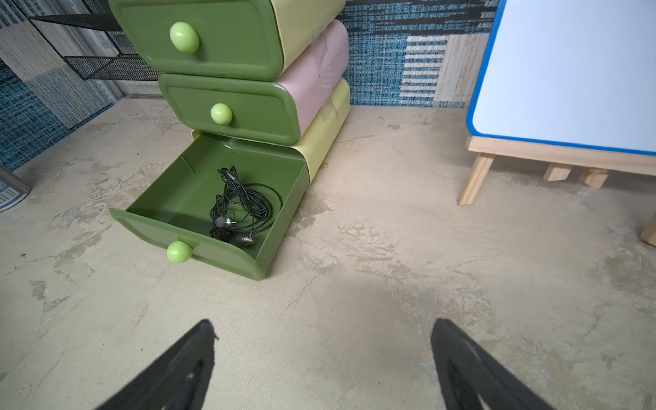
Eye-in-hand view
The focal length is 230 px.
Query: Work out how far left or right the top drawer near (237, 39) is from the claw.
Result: Left 8.3 cm.
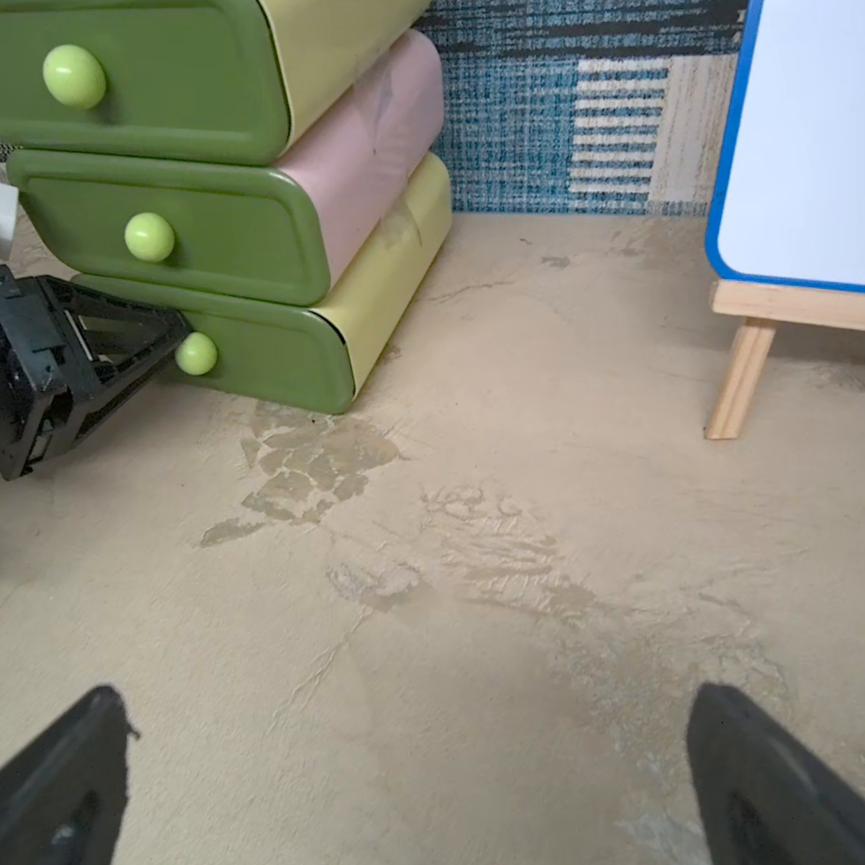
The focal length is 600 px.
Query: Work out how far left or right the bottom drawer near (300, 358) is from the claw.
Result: Left 6.7 cm.
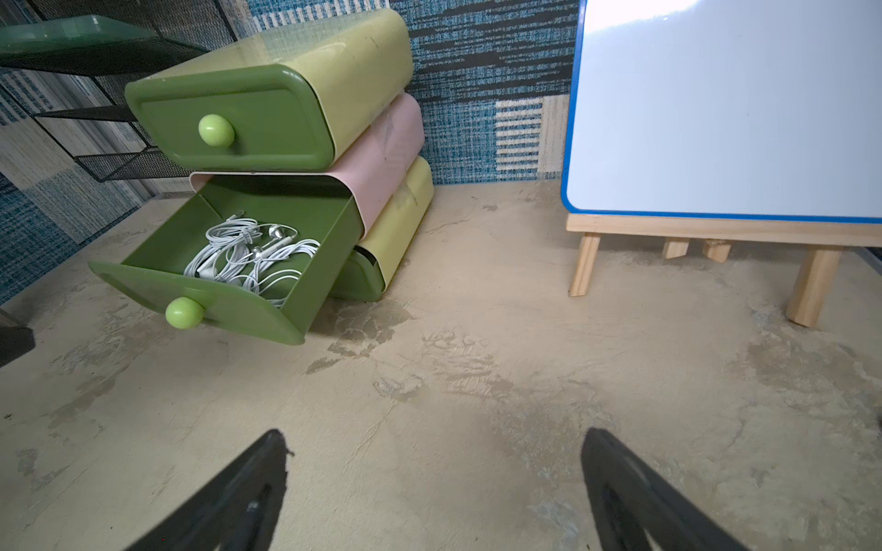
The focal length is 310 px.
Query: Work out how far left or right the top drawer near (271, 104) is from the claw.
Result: Left 12.9 cm.
